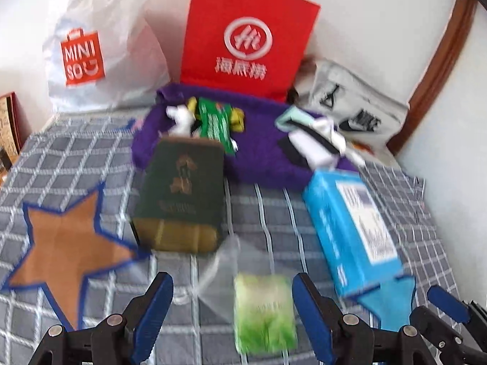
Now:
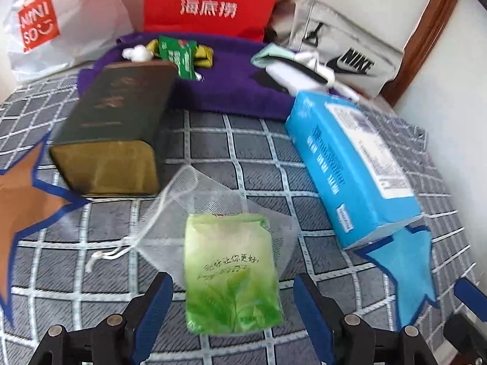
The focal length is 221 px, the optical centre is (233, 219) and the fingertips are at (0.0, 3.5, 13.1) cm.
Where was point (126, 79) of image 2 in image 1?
[186, 158]
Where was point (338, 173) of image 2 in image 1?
[340, 242]
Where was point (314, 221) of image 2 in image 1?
[320, 275]
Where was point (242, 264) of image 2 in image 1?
[273, 309]
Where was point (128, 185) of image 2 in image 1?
[186, 245]
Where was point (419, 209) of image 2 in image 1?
[402, 266]
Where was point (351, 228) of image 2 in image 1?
[346, 283]
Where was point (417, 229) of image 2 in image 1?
[402, 277]
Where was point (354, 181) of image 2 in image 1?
[351, 250]
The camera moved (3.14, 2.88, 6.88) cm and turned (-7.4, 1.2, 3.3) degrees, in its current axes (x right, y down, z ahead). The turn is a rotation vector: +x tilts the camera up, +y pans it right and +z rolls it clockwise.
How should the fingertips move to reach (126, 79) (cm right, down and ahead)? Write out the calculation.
In image 1: (186, 158)
Lens distortion: too large to triangulate
Depth by eye ≈ 13.7 cm
Right of the camera ≈ -8.7 cm
Down from the camera ≈ -11.5 cm
From the fingertips = (right, down, depth) - fingertips = (-8.7, -11.5, 13.7) - (0.0, 3.5, 13.1) = (-8.7, -15.0, 0.6) cm
If I closed now, would that point be between the fingertips? no
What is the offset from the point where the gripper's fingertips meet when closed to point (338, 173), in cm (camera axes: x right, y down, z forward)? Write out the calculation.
In image 1: (340, 242)
Lens distortion: too large to triangulate
Depth by eye ≈ 16.8 cm
Right of the camera ≈ 8.8 cm
Down from the camera ≈ -3.9 cm
From the fingertips = (right, down, depth) - fingertips = (8.8, -3.9, 16.8) - (0.0, 3.5, 13.1) = (8.8, -7.4, 3.7) cm
If I closed now, would that point be between the fingertips? no
